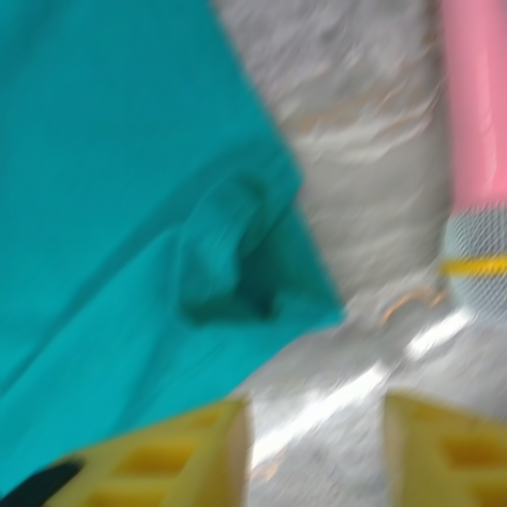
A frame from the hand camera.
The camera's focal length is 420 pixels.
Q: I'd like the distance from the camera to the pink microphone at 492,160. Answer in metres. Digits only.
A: 0.159
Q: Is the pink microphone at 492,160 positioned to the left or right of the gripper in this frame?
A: right
